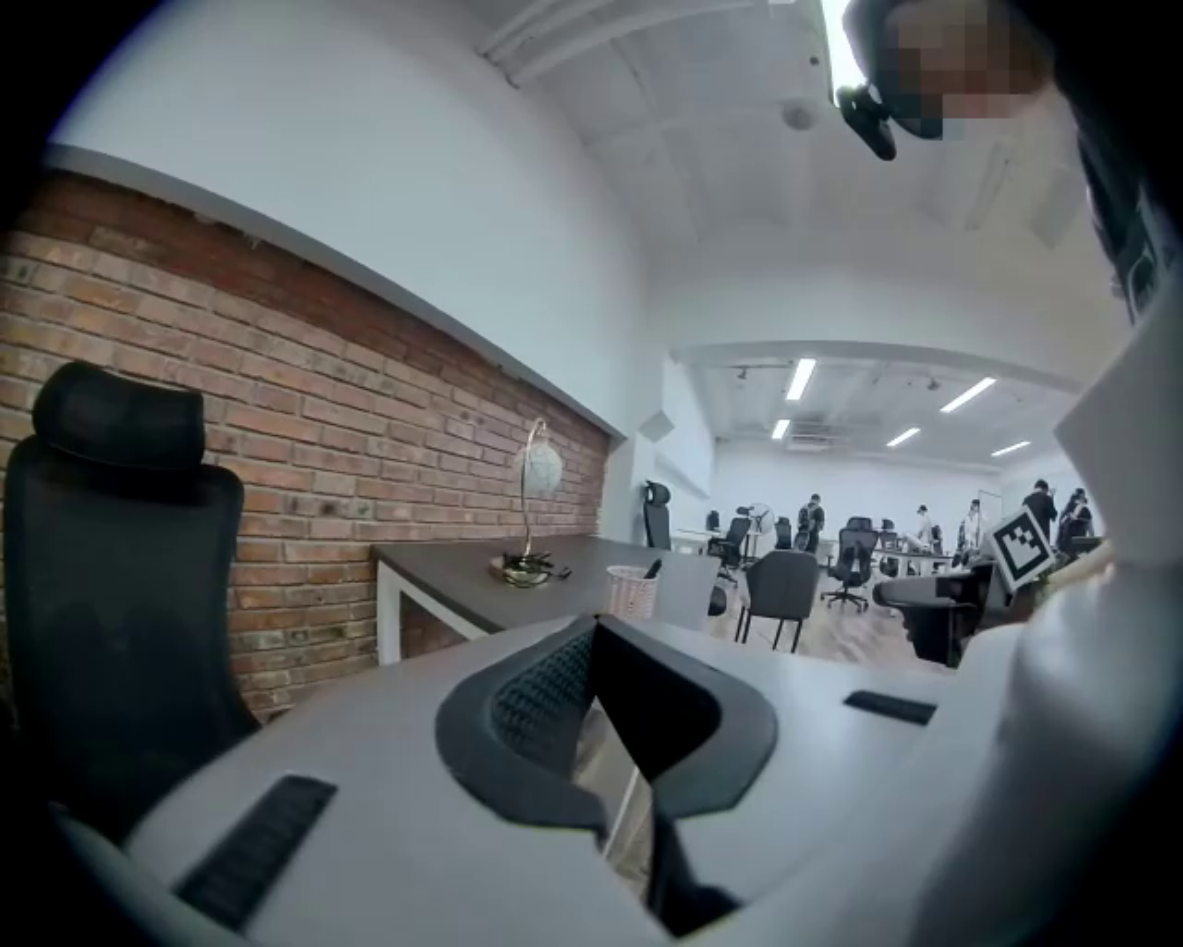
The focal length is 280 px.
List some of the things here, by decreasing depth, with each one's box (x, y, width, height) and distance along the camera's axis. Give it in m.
- black chair: [706, 516, 44, 67]; 3.542 m
- black chair: [643, 481, 28, 70]; 1.875 m
- black chair: [734, 549, 85, 104]; 1.383 m
- white globe table lamp: [494, 418, 68, 170]; 0.682 m
- white mesh pen holder: [606, 566, 54, 54]; 0.406 m

